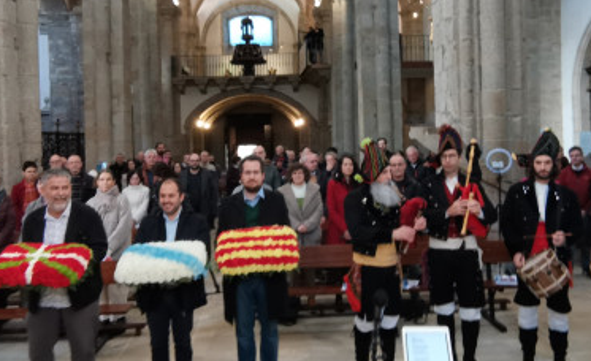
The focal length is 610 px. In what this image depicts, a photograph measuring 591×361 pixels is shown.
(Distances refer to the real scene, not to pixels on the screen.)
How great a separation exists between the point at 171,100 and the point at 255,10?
571 inches

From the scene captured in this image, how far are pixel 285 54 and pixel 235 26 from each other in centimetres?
399

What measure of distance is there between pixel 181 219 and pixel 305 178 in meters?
2.91

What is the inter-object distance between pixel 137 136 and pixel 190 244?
14941mm

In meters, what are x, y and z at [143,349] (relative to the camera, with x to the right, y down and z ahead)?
(-1.37, 1.51, 5.70)

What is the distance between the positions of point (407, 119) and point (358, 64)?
10.0 m

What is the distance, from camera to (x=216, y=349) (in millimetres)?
5635

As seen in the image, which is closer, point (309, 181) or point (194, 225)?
point (194, 225)

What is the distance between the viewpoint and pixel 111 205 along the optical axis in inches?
258

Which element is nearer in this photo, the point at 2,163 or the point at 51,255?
the point at 51,255

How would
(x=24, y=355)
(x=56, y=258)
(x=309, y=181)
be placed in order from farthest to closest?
(x=309, y=181) > (x=24, y=355) > (x=56, y=258)

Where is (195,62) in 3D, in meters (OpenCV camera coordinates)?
(-5.73, -6.85, 34.89)

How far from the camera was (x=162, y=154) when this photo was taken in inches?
465

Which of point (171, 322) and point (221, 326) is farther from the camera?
point (221, 326)

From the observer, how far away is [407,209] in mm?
4314

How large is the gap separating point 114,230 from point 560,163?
6.03m

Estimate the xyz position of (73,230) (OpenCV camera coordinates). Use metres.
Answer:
(-1.50, 0.33, 4.20)

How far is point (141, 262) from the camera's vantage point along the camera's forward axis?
4.02 meters

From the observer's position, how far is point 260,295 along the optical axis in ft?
14.3

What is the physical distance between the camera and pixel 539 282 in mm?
4259

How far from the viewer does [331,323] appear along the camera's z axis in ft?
20.7

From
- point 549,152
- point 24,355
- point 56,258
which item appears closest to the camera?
point 56,258

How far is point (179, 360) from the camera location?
4.33 meters
